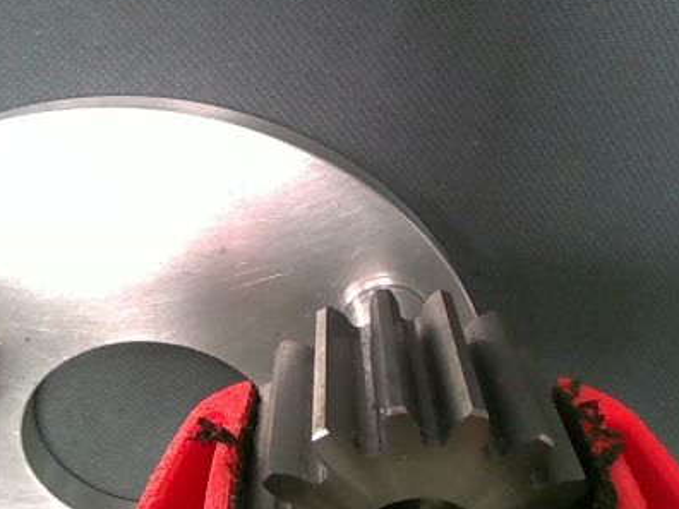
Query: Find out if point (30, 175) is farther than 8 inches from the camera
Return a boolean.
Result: false
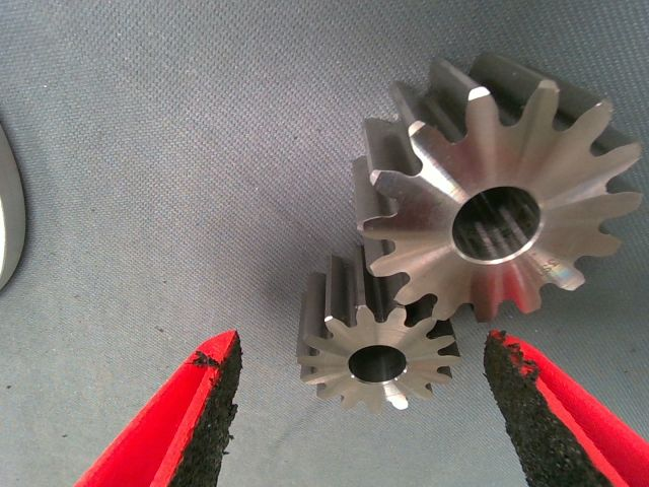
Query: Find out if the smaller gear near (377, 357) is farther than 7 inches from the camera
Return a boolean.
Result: false
